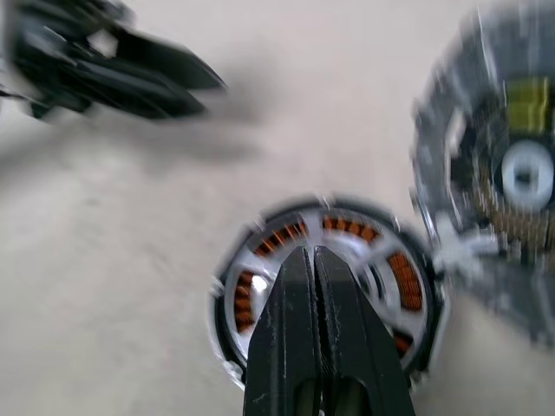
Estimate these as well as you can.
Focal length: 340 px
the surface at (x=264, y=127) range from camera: 22 cm
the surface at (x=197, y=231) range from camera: 18 cm
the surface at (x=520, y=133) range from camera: 9 cm
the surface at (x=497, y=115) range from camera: 10 cm
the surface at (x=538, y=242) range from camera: 9 cm
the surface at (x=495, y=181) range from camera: 10 cm
